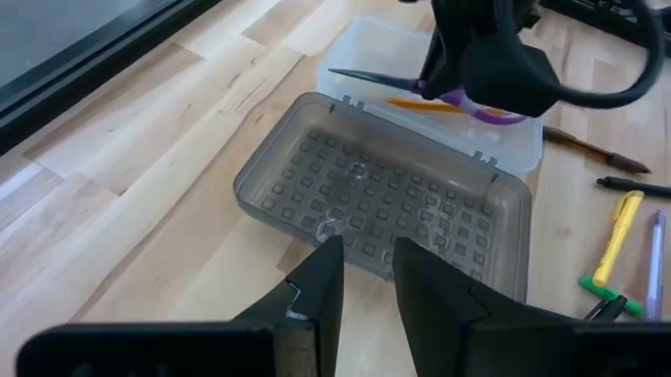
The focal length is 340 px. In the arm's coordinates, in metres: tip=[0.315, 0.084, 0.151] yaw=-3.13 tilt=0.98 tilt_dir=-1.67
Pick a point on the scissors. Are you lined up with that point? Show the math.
Scissors: pixel (455, 100)
Going straight down, the gripper lands at: (319, 344)
Offset right in the picture ~ 0.126 m
Offset up in the picture ~ 0.225 m
Picture right, in the arm's axes = (cos(yaw), sin(yaw)) = (cos(-3.13), sin(-3.13)) = (-1.000, -0.012)
Picture up, in the arm's axes = (-sin(yaw), cos(yaw)) = (0.012, -1.000)
Move = offset right * picture right + offset up * picture up = 0.126 * (-1.000, -0.012) + 0.225 * (0.012, -1.000) = (-0.123, -0.227) m
Target = tip + move = (0.315, 0.084) + (-0.123, -0.227) = (0.192, -0.143) m
Length of the move = sqrt((-0.123)**2 + (-0.227)**2) = 0.258 m
Lined up (within 0.02 m)? 0.258 >= 0.02, so no
